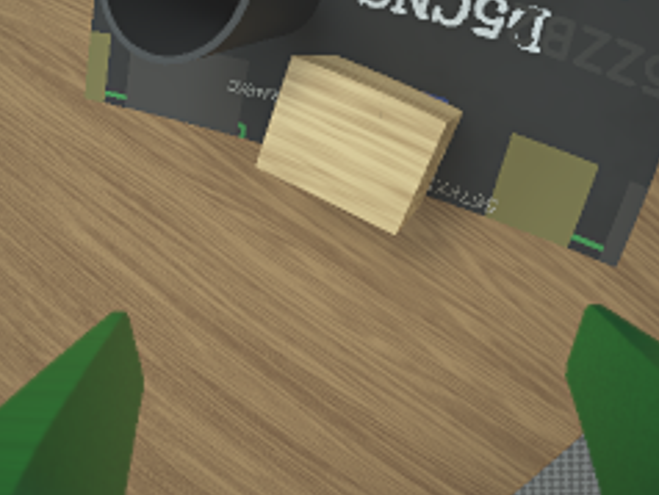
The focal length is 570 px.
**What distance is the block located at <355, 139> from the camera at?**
22.1 centimeters

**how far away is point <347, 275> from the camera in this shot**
29.9 centimeters

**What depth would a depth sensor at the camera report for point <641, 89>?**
21.7 centimeters

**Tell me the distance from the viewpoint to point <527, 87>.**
23.6 centimeters

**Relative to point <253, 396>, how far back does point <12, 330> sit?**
7.5 centimeters

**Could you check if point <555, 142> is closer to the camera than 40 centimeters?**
yes

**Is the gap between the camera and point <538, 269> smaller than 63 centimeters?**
yes

